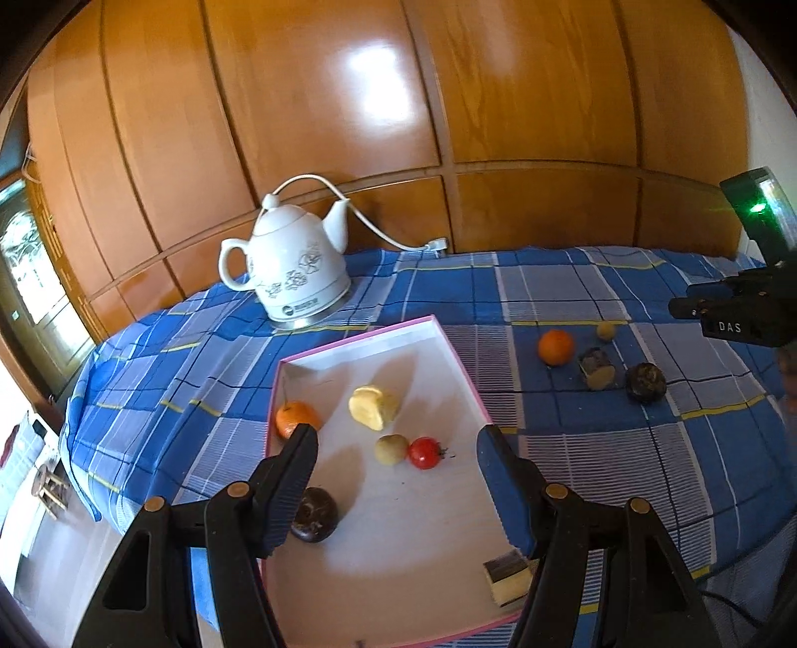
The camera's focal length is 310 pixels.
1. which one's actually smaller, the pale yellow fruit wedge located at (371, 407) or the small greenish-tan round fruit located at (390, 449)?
the small greenish-tan round fruit
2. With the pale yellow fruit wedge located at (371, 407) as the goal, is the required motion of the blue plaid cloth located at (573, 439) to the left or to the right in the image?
left
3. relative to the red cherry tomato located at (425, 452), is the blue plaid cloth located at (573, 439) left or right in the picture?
right
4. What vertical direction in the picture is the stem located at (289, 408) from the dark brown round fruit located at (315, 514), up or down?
up
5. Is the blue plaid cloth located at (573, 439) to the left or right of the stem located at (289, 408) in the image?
right
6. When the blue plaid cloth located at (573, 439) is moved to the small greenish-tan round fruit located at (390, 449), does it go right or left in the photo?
left
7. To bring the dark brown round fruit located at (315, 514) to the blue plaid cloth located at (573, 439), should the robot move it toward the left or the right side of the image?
right
